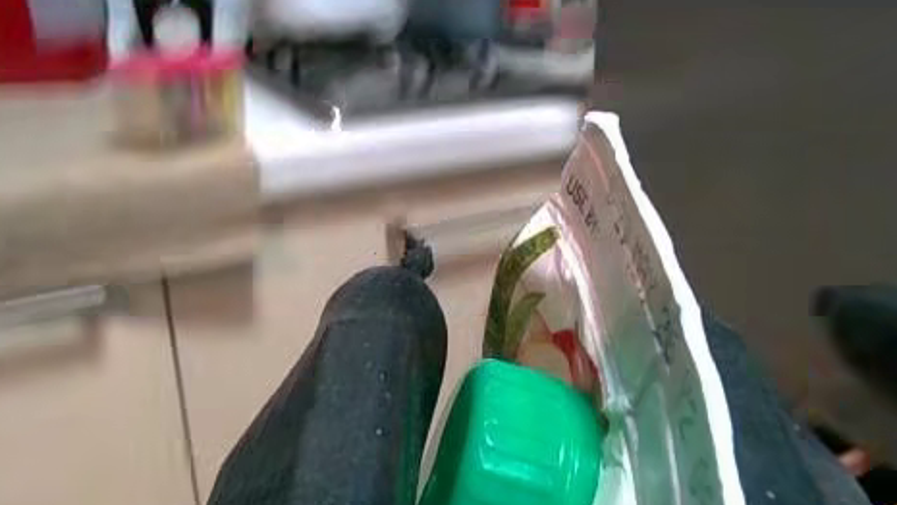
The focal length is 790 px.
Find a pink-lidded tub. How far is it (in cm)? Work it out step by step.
Position in the image: (174, 99)
Endpoints: (115, 100), (240, 96)
Apparent size = √((240 - 115)² + (100 - 96)²) = 125 px
Actual size ≈ 9.3 cm
Distance = focal length · actual size / apparent size = 790 · 9.3 / 125 = 58.8 cm
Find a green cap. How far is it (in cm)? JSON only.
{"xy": [508, 494], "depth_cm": 8.1}
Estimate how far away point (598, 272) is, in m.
0.097
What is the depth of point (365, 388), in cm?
7.2
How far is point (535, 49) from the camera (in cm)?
106.8
